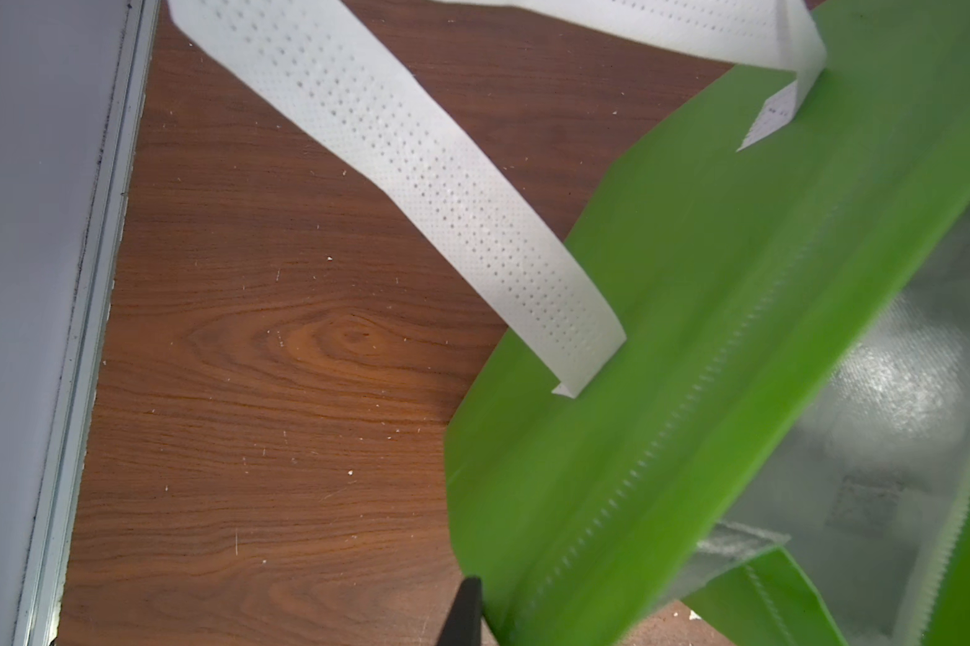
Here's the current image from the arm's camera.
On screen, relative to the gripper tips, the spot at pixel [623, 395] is higher.
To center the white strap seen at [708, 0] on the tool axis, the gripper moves 5.2 centimetres right and 11.2 centimetres up.
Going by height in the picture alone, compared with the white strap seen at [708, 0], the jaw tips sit lower.
